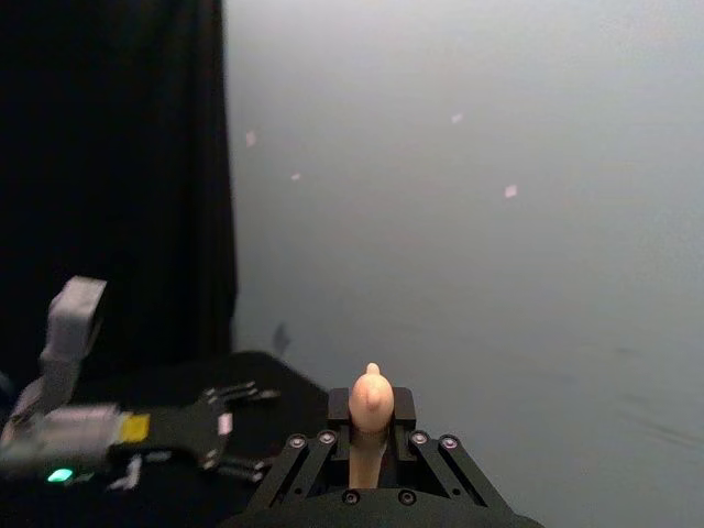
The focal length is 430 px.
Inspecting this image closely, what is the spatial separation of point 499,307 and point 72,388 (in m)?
0.413

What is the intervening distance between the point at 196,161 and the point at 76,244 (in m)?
0.301

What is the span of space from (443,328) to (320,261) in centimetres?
27.2

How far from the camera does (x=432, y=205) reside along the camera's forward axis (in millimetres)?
545

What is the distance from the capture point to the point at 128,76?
0.887 meters

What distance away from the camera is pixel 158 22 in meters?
0.903

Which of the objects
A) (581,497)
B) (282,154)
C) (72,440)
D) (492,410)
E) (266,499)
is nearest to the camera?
(266,499)

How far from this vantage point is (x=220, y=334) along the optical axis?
101.7 centimetres

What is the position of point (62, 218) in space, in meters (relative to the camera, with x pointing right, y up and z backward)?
(-0.574, 0.092, -0.857)

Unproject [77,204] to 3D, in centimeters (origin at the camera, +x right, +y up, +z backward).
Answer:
(-55.0, 12.2, -86.8)

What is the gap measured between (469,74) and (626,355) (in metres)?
0.335

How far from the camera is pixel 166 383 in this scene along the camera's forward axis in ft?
2.527

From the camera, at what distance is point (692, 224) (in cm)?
34.1

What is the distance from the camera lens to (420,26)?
0.535 m

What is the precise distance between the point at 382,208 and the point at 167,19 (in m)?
0.685

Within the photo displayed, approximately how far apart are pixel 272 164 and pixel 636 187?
63.2cm

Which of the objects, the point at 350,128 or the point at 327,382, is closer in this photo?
the point at 350,128

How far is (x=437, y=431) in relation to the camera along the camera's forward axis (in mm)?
567

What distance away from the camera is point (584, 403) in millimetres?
418

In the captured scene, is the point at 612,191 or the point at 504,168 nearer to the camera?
the point at 612,191

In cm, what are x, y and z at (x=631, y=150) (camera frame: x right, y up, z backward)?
(24.3, 9.8, -36.9)

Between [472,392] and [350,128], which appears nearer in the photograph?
[472,392]

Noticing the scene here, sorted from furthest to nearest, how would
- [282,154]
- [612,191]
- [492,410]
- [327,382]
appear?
[282,154], [327,382], [492,410], [612,191]
